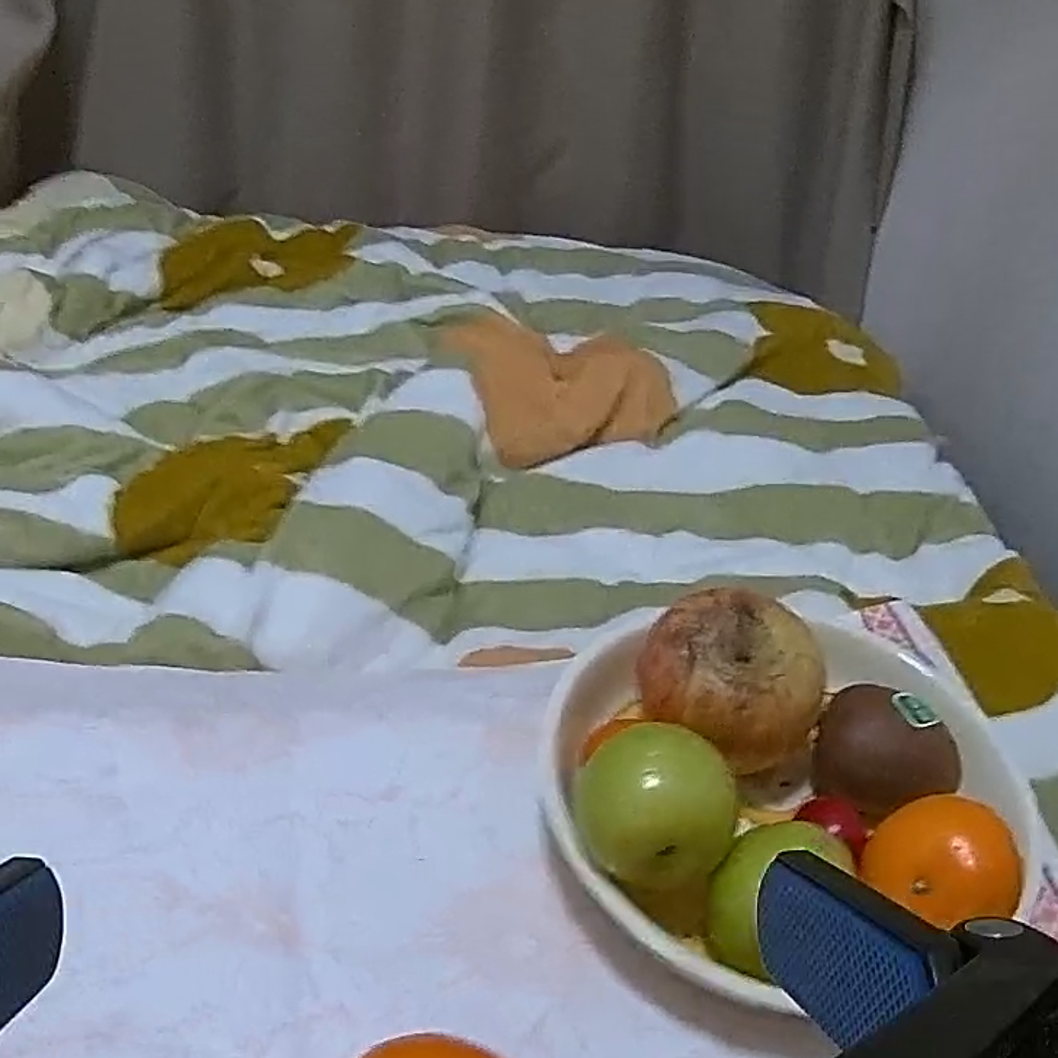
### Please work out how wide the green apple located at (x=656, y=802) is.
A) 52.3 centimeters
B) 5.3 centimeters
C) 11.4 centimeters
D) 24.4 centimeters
B) 5.3 centimeters

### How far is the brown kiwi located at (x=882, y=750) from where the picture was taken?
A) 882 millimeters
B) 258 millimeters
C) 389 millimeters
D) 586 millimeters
C) 389 millimeters

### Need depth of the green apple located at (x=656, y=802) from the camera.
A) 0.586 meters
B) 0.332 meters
B) 0.332 meters

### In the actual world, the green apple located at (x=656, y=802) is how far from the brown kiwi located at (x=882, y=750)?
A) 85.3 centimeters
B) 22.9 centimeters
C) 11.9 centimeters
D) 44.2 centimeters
C) 11.9 centimeters

